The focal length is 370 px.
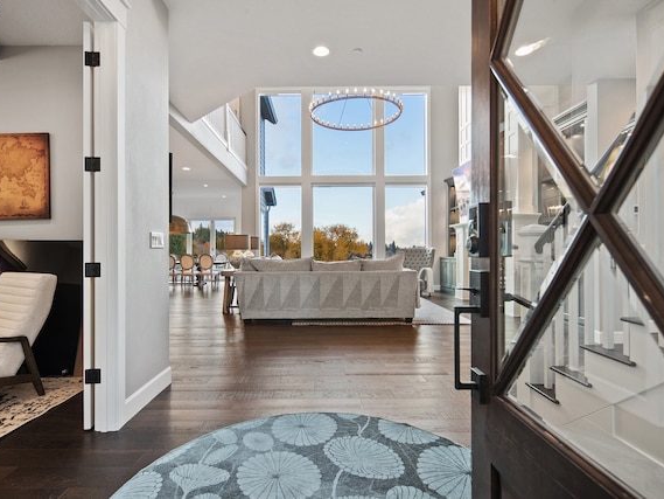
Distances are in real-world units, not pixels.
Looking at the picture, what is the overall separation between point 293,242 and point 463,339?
21.8 feet

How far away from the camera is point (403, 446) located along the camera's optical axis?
188 centimetres

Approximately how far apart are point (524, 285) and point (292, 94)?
1041 centimetres

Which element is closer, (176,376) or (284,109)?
(176,376)

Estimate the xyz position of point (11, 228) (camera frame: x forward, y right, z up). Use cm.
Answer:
(305, -273, 18)

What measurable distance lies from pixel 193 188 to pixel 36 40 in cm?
756

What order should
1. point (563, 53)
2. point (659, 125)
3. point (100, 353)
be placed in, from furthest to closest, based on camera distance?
point (100, 353)
point (563, 53)
point (659, 125)

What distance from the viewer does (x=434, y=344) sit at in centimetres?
395

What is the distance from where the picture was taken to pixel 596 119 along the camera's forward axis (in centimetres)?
62

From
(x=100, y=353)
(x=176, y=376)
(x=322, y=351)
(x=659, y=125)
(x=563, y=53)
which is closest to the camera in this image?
(x=659, y=125)

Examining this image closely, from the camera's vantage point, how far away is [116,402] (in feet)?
6.70

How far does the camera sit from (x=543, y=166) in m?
0.75

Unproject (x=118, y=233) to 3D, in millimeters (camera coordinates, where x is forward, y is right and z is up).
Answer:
(2059, -1214, 93)

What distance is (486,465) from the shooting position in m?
0.91

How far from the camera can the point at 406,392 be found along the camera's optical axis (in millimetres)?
2594

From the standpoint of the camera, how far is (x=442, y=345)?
3.89 m

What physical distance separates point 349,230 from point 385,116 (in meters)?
3.36

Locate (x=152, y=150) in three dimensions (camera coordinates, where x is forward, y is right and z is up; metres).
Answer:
(2.50, -1.24, 0.68)

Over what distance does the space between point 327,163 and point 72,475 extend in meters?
9.16

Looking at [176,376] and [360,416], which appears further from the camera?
[176,376]

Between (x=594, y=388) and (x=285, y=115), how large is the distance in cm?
1055

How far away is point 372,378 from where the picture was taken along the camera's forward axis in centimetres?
286
